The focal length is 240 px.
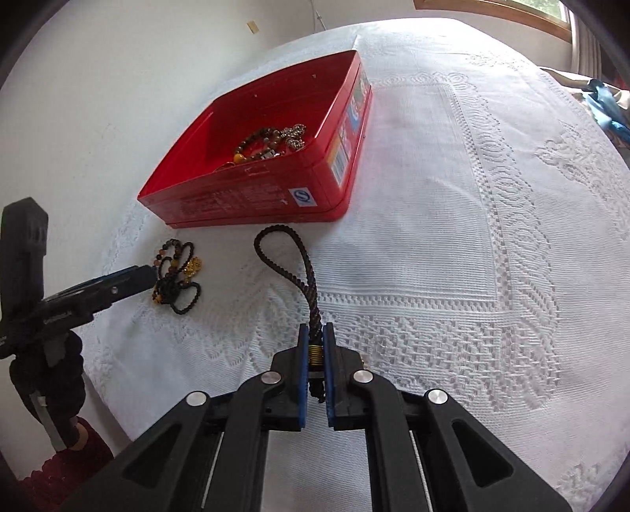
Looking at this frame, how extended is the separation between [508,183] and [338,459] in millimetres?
225

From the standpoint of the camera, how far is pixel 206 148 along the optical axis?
32.2cm

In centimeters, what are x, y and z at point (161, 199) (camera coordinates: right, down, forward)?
(-16.2, -7.4, 21.2)

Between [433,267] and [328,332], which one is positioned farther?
[433,267]

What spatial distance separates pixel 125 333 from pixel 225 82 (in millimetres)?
919

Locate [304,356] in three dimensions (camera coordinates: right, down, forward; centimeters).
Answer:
(-0.4, 3.4, 9.0)

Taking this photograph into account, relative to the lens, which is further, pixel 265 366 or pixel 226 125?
pixel 226 125

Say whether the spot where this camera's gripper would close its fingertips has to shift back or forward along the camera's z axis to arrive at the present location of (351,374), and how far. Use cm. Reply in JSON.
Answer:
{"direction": "back", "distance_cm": 5.2}

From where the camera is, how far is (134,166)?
50.9 centimetres

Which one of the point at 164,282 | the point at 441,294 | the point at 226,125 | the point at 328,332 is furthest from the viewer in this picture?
the point at 226,125

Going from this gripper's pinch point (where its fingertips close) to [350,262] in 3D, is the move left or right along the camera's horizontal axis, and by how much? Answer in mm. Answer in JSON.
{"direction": "right", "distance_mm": 23}

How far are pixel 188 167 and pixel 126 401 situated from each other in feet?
1.07

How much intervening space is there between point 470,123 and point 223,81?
1019mm

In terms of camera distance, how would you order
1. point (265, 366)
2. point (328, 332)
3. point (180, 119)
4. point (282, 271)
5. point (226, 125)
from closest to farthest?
point (328, 332), point (265, 366), point (282, 271), point (226, 125), point (180, 119)

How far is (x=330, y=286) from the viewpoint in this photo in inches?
6.26

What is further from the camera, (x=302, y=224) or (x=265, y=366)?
(x=302, y=224)

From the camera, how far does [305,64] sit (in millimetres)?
239

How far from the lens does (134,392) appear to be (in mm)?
188

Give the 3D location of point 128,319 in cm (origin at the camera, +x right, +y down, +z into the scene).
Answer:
(-24.5, 6.7, 24.5)

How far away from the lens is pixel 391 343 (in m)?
0.13

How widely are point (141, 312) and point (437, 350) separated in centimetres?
30.1

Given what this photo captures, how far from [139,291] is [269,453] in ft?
0.49

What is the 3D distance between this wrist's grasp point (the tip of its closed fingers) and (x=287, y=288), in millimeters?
52

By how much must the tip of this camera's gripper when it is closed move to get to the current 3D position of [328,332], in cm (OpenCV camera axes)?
(0.5, -0.8, -2.5)

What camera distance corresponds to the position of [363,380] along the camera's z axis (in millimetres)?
72

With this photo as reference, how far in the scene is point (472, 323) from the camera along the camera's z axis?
11.3cm

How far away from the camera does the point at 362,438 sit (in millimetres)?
108
